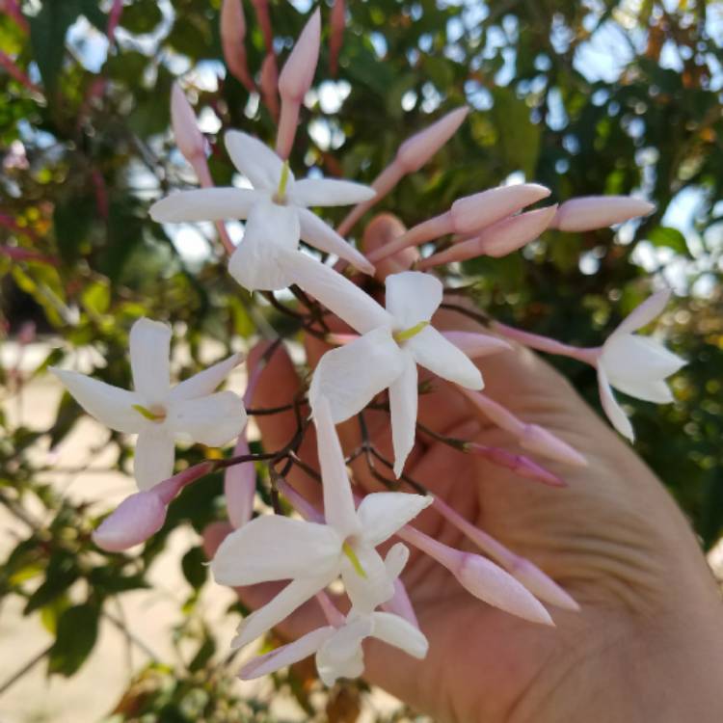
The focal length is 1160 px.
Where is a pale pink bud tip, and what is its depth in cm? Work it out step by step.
Pixel: (499, 589)
Opposite edges: (460, 563), (553, 625)
Apparent span = sqrt((553 - 460)^2 + (625 - 563)^2) = 112 px
True span ≈ 1.4 cm
Distance = focal length * true span / apparent span = 1160 * 1.4 / 112 = 14.5 cm
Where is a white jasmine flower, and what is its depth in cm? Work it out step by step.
Pixel: (319, 545)
Opposite edges: (232, 643), (419, 495)
Apparent span = sqrt((419 - 232)^2 + (643 - 495)^2) = 238 px
True span ≈ 2.8 cm
Distance = focal length * true span / apparent span = 1160 * 2.8 / 238 = 13.6 cm
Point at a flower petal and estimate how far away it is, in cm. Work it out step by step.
Pixel: (334, 474)
Opposite edges: (319, 398), (345, 538)
Apparent span = sqrt((345 - 319)^2 + (538 - 398)^2) = 142 px
True span ≈ 1.7 cm
Distance = focal length * true span / apparent span = 1160 * 1.7 / 142 = 13.9 cm
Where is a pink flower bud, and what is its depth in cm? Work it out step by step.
Pixel: (599, 212)
Opposite edges: (554, 218), (653, 204)
Apparent span = sqrt((653 - 554)^2 + (218 - 204)^2) = 100 px
True span ≈ 1.4 cm
Distance = focal length * true span / apparent span = 1160 * 1.4 / 100 = 16.2 cm
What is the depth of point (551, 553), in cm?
21.4
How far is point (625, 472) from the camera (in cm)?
21.4
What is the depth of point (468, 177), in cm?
22.2
